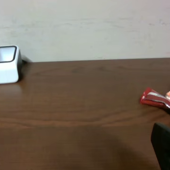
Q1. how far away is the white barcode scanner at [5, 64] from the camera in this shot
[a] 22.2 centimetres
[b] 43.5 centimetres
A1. b

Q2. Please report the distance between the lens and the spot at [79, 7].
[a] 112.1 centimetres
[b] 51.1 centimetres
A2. b

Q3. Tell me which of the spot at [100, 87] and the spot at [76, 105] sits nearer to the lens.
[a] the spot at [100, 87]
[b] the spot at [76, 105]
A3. b

